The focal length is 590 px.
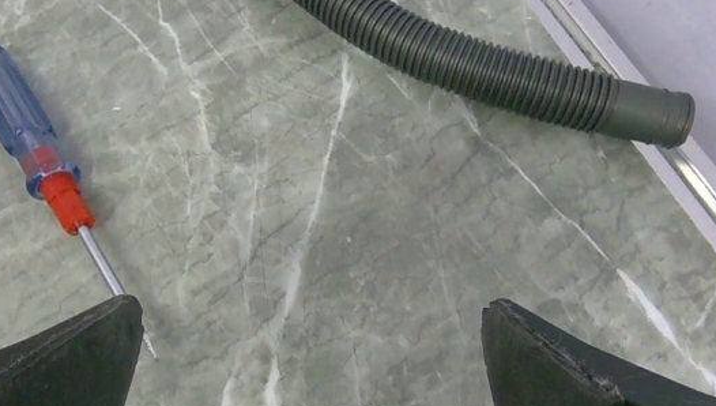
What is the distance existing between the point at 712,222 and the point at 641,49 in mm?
105

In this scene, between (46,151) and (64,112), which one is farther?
(64,112)

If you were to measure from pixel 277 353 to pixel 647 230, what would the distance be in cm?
15.4

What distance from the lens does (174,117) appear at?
10.03 inches

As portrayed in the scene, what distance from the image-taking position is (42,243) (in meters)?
0.23

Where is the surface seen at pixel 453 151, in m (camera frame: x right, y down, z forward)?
(0.040, -0.021, 0.253)

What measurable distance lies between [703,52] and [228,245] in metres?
0.23

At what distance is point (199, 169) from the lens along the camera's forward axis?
0.24 meters

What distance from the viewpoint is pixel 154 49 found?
0.27m

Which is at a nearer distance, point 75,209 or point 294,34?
point 75,209

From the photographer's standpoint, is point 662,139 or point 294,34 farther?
point 294,34

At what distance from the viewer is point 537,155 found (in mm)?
253

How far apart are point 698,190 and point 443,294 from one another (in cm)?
12.2

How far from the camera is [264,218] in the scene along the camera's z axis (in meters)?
0.23

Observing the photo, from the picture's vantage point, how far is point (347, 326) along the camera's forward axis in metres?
0.22

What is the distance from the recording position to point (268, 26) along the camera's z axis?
28.0cm

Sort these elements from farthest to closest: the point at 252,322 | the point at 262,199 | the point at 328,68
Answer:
the point at 328,68, the point at 262,199, the point at 252,322

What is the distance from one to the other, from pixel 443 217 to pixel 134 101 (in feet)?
0.47

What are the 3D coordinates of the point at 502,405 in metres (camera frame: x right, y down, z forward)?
(0.032, 0.045, 0.131)

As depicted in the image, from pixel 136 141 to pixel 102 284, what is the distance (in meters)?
0.06

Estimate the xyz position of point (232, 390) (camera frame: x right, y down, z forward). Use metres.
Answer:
(-0.045, 0.066, 0.204)

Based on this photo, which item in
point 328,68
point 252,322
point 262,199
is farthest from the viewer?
point 328,68

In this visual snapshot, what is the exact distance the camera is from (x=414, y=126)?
25.8 cm
